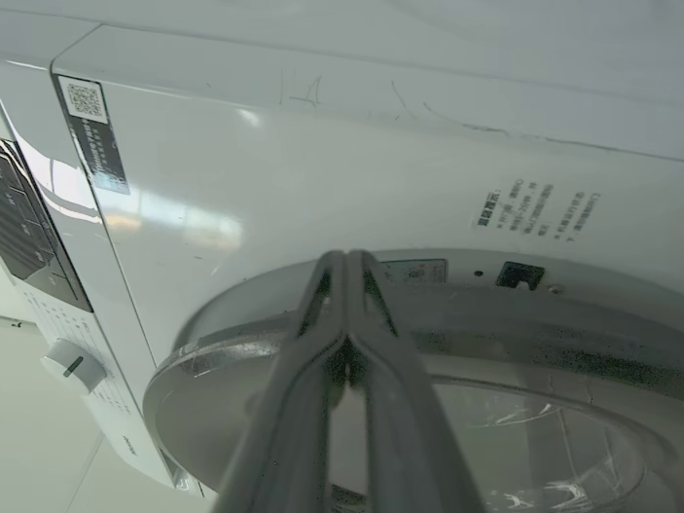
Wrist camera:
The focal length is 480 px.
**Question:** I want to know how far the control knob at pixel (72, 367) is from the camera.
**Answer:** 40.7 cm

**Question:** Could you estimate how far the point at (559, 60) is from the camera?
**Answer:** 24.0 cm

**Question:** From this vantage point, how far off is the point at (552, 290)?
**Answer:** 23.9 cm

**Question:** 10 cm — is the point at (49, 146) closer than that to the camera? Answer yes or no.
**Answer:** no

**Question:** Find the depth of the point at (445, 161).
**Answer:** 19.9 cm

